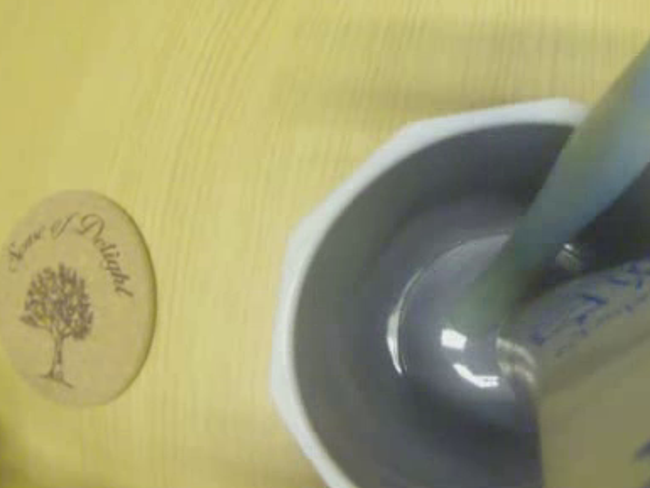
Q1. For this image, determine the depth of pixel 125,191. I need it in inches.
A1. 8.1 inches

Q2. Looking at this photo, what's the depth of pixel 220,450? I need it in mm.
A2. 178 millimeters

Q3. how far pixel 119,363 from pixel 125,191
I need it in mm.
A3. 73 millimeters

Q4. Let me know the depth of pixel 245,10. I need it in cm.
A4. 21.1 centimeters

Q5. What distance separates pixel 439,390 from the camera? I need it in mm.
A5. 160 millimeters

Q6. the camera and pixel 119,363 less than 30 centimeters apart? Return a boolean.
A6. true

